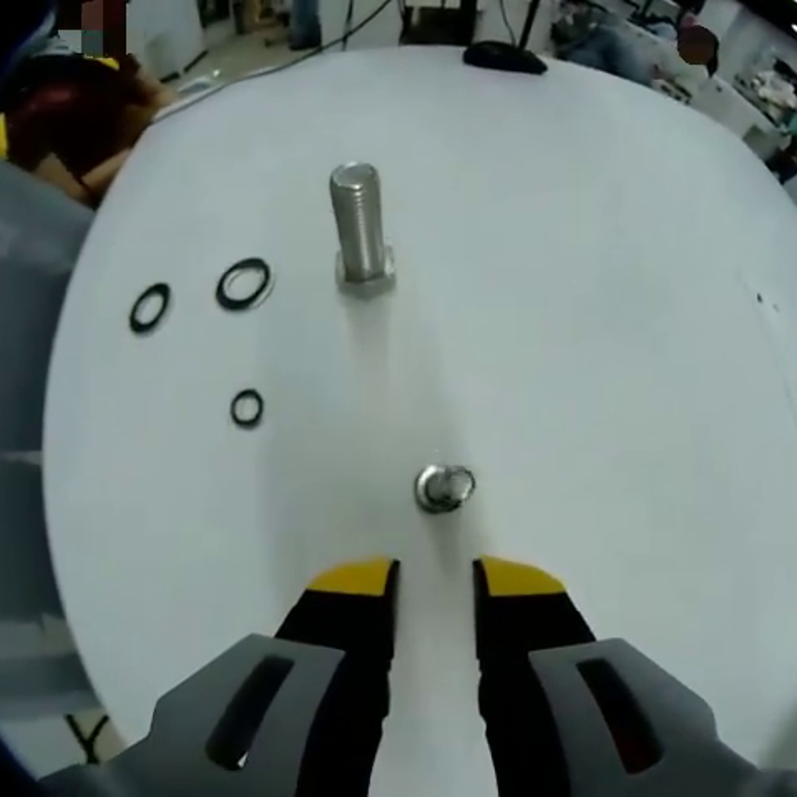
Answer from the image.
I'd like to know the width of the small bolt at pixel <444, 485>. 25 millimeters
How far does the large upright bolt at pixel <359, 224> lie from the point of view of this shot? 125 millimeters
